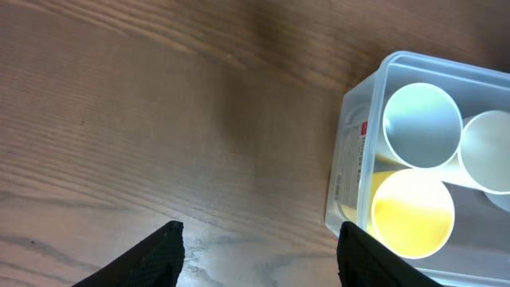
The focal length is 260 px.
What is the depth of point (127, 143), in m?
0.28
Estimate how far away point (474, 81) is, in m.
0.23
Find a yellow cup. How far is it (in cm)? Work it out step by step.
Pixel: (411, 204)
Edge pixels: (407, 257), (416, 170)
Apparent size = sqrt((416 - 407)^2 + (257 - 170)^2) = 87 px
True size ≈ 7.1 cm
Distance from the camera = focal length * true size / apparent size = 260 * 7.1 / 87 = 21.2 cm
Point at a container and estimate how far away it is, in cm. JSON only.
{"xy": [470, 263], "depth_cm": 31.8}
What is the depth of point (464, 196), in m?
0.32
